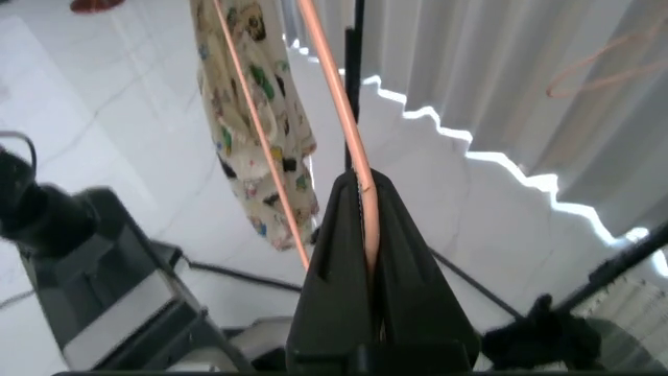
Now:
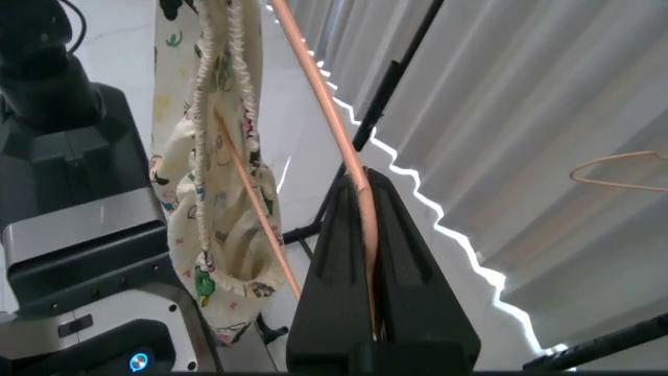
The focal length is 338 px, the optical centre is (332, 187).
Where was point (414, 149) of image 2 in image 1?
[419, 90]
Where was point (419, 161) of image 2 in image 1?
[428, 97]
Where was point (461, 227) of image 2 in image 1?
[494, 146]
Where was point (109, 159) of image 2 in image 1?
[119, 255]
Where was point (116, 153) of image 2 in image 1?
[122, 247]
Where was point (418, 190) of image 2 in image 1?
[440, 125]
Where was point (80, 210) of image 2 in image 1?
[113, 312]
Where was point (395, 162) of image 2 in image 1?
[406, 107]
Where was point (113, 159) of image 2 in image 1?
[122, 255]
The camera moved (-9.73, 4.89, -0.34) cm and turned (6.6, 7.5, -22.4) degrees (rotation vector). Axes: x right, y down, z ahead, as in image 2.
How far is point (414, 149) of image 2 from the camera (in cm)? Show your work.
Match in image 1: (419, 90)
Lens distortion: small
With the camera's turn undone = (419, 90) rotated by (-6.6, -7.5, 22.4) degrees = (394, 162)
Parallax in x = 394 - 414 = -20 px
Pixels from centre = 394 - 332 = 62 px
Depth = (focal length · move right - pixels from centre · move ahead) / parallax = (338 · (-9.73) - 62 · (-0.34)) / (-20) = (-3288.74 - (-21.08)) / (-20) = -3267.66 / (-20) = 163.4 cm
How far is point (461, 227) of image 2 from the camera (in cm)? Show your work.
Match in image 1: (494, 146)
Lens distortion: small
With the camera's turn undone = (494, 146) rotated by (-6.6, -7.5, 22.4) degrees = (440, 239)
Parallax in x = 440 - 461 = -21 px
Pixels from centre = 440 - 332 = 108 px
Depth = (focal length · move right - pixels from centre · move ahead) / parallax = (338 · (-9.73) - 108 · (-0.34)) / (-21) = (-3288.74 - (-36.72)) / (-21) = -3252.02 / (-21) = 154.9 cm
